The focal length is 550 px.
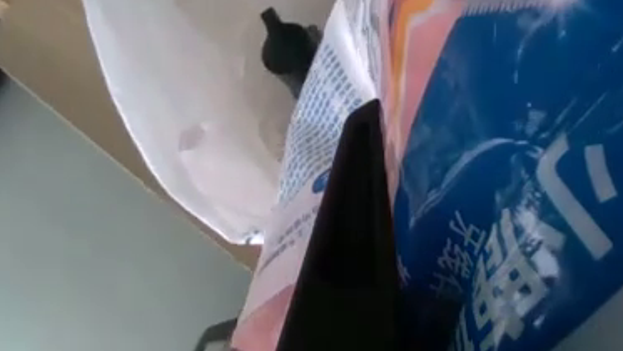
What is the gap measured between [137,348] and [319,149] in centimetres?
122.5

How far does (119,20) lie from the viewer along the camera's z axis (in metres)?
0.367

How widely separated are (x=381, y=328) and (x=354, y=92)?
0.066 m

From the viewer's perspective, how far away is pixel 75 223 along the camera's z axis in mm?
1395

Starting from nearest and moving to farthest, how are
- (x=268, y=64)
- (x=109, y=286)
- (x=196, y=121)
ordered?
1. (x=268, y=64)
2. (x=196, y=121)
3. (x=109, y=286)

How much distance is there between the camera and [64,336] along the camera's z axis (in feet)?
4.344

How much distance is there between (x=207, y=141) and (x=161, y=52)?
2.74 inches

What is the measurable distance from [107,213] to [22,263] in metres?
0.273

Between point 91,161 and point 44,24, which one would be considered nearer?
point 44,24

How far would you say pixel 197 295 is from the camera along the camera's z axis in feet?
4.036

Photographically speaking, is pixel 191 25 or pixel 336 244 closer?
pixel 336 244

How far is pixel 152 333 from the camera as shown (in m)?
1.230

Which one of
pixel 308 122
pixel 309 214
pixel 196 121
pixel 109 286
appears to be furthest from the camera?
pixel 109 286

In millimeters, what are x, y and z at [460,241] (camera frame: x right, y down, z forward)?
(19, 8, 67)

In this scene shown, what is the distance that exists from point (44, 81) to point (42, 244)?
0.957 m

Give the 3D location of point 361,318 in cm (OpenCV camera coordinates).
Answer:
(0.7, 2.0, 7.5)

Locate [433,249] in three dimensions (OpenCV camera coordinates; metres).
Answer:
(0.016, 0.009, 0.069)

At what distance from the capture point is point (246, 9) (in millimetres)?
436

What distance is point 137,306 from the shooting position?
49.77 inches

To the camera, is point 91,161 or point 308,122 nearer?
point 308,122

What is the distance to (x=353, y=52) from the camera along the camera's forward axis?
12.8 cm

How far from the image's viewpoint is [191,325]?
3.965ft

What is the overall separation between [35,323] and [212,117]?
47.12 inches
